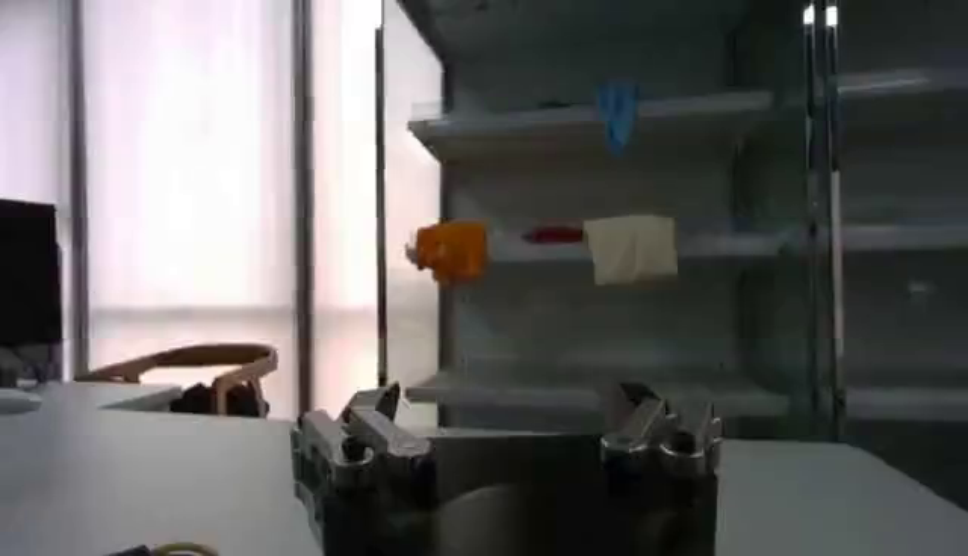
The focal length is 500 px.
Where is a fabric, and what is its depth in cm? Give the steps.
Location: (629, 240)
Edge pixels: (591, 253), (675, 244)
Apparent size = sqrt((675 - 591)^2 + (253 - 244)^2) = 84 px
Physical size: about 19.3 cm
Depth = focal length * physical size / apparent size = 500 * 19.3 / 84 = 114.9 cm
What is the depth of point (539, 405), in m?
1.22
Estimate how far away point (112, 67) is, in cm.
229.4
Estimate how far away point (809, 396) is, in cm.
102.9
